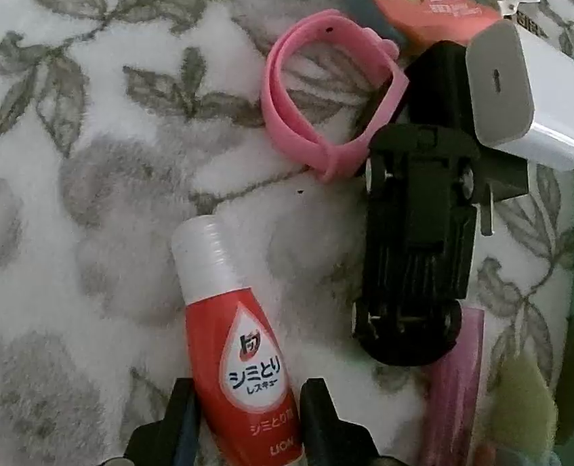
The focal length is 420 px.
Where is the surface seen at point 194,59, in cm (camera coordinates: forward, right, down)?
(14.1, -3.2, -6.5)

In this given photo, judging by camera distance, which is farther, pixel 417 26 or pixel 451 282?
pixel 417 26

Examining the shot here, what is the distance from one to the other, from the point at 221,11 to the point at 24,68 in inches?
3.12

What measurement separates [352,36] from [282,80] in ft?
0.110

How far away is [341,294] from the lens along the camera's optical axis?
0.136 meters

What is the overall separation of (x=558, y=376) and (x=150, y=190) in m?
0.185

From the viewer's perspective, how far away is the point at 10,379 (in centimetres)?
10.6

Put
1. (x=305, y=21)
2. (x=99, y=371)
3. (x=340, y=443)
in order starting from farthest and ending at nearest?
(x=305, y=21), (x=99, y=371), (x=340, y=443)

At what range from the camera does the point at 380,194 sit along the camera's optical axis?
116mm

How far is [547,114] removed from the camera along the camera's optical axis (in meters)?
0.104

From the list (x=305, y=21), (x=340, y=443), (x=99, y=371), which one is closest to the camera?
(x=340, y=443)

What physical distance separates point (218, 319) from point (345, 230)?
5.5 centimetres

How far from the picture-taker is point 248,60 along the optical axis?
0.145 metres

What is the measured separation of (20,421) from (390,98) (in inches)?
6.42

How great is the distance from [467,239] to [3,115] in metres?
0.164

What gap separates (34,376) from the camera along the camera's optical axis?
0.355 ft

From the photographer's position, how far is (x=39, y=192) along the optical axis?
4.73 inches

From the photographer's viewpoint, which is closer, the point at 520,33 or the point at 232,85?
the point at 520,33

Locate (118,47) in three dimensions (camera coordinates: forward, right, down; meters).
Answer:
(0.136, -0.061, -0.072)

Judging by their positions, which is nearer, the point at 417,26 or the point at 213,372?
the point at 213,372

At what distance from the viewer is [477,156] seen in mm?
116

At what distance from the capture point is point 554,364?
0.499ft

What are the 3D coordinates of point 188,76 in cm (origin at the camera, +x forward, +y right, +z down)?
(13.9, -3.4, -5.7)
